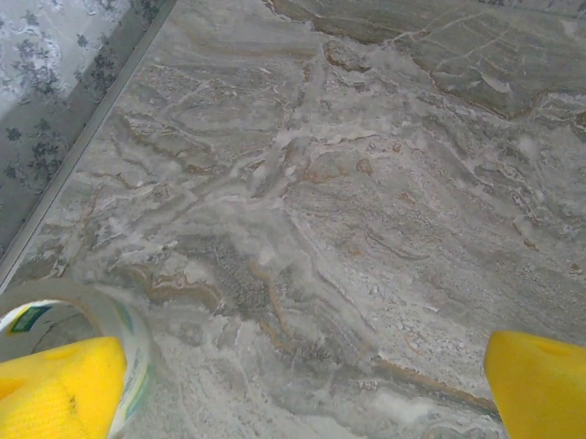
1. please estimate depth for pixel <413, 424>
Give it in millimeters. Number only.
225
2. Give me the range from the camera to pixel <310, 22>. Give it in millimeters. Number only.
367
3. Please tell me whether pixel <468, 286> or pixel <268, 170> is farther from the camera.
pixel <268, 170>
4. From the viewpoint of this shot, is pixel <560, 316> under 500 mm away? True or false?
true
